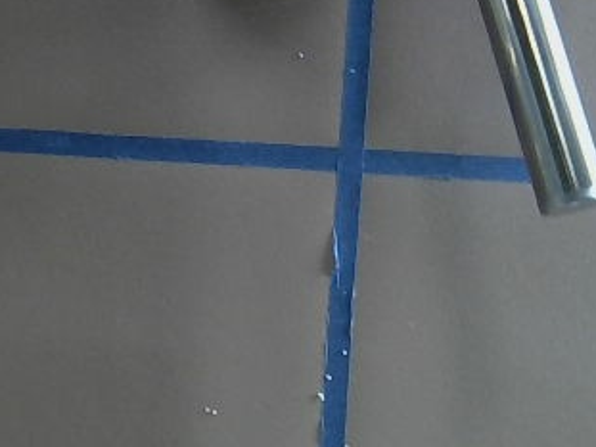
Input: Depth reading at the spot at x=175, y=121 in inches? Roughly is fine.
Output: The camera is 14 in from the spot at x=175, y=121.
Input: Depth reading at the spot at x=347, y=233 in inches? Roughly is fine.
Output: The camera is 14 in from the spot at x=347, y=233.
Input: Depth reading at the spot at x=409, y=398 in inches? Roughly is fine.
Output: The camera is 14 in from the spot at x=409, y=398.
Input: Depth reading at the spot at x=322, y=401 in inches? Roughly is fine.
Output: The camera is 14 in from the spot at x=322, y=401.
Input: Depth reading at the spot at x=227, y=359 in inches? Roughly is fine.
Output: The camera is 14 in from the spot at x=227, y=359.
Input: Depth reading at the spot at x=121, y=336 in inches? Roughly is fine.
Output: The camera is 14 in from the spot at x=121, y=336.
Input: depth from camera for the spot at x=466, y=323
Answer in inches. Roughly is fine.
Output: Estimated at 14 in.
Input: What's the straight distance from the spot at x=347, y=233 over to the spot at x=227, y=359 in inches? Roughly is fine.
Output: Close to 3 in.
